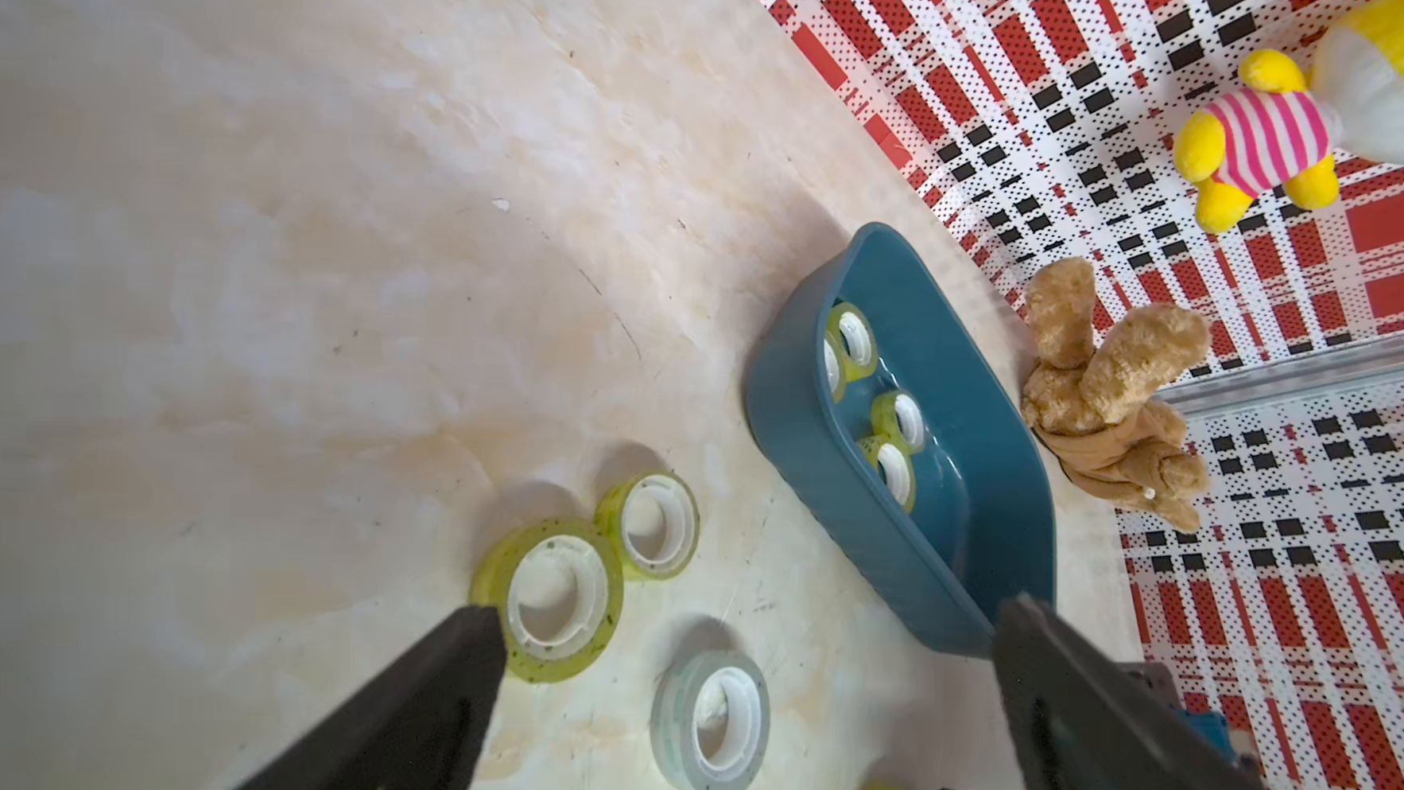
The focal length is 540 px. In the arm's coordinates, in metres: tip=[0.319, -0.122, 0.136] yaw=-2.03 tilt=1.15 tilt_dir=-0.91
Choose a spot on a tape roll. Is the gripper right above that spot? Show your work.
Tape roll: pixel (560, 624)
Going straight down, the gripper lands at: (497, 636)
Error right in the image ≈ 0.027 m
Error up in the image ≈ 0.004 m
Image right, in the arm's axes = (cos(yaw), sin(yaw)) = (cos(-2.03), sin(-2.03)) = (-0.443, -0.896)
Image up, in the arm's axes = (-sin(yaw), cos(yaw)) = (0.896, -0.443)
Move = error right · image right + error up · image up = 0.027 · (-0.443, -0.896) + 0.004 · (0.896, -0.443) = (-0.008, -0.026) m
New position = tip + move = (0.319, -0.122) + (-0.008, -0.026) = (0.311, -0.148) m
Distance to move = √((-0.008)² + (-0.026)²) = 0.027 m
Lined up (within 0.02 m)? 0.027 ≥ 0.02, so no
